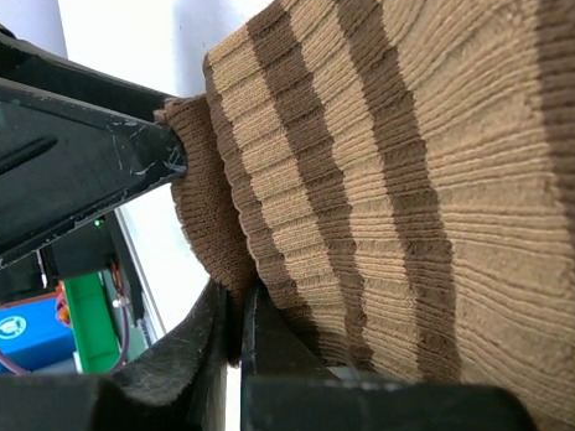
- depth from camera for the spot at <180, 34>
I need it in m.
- ~0.174 m
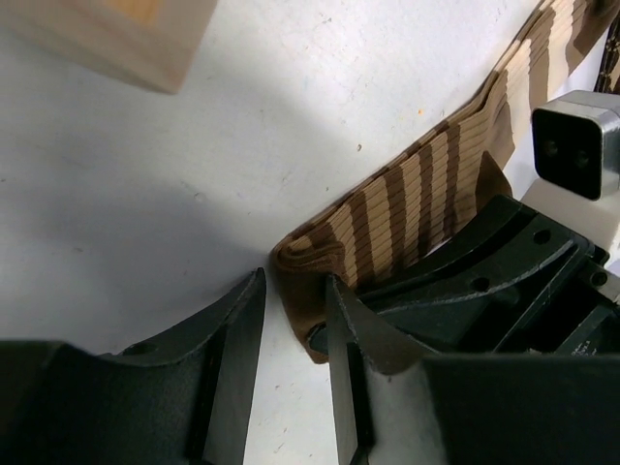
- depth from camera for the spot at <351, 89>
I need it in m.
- ~0.145 m
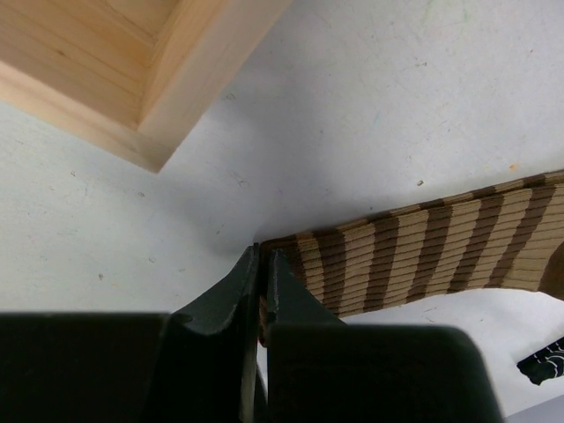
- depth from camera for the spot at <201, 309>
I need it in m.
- ~0.080 m
